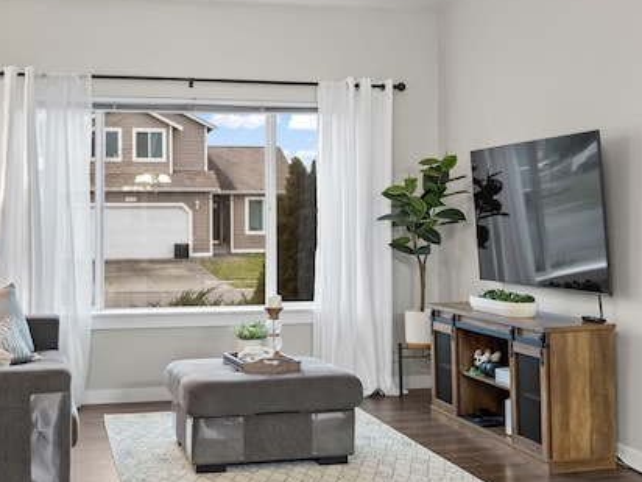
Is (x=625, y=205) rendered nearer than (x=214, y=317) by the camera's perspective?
Yes

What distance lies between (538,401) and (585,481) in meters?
0.47

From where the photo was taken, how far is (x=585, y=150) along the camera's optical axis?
4.51m

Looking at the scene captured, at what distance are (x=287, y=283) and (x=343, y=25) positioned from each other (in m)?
2.02

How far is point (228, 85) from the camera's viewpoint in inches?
249

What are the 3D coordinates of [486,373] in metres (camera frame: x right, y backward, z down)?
(0.99, -5.13, 0.79)

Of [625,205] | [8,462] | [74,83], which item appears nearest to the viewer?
[8,462]

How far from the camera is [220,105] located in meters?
6.35

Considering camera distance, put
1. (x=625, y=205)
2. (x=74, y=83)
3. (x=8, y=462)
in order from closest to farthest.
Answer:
(x=8, y=462) → (x=625, y=205) → (x=74, y=83)

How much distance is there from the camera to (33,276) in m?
5.79

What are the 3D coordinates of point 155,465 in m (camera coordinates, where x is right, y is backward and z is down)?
(-0.85, -4.33, 1.15)

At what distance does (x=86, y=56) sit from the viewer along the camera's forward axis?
19.8 feet

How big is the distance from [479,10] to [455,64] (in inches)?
19.6

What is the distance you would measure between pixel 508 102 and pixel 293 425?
8.84 feet

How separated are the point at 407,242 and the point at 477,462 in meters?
2.13

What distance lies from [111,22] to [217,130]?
3.58ft

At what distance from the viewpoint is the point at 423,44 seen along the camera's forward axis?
22.1 ft

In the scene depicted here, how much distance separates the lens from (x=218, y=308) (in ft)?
21.1

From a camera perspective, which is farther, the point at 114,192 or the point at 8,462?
the point at 114,192

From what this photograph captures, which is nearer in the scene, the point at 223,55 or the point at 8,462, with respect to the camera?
the point at 8,462

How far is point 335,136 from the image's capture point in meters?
6.43

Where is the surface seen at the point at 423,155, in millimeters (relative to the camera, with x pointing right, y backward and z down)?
(795, -6715, -669)

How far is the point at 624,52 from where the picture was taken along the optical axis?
4514mm
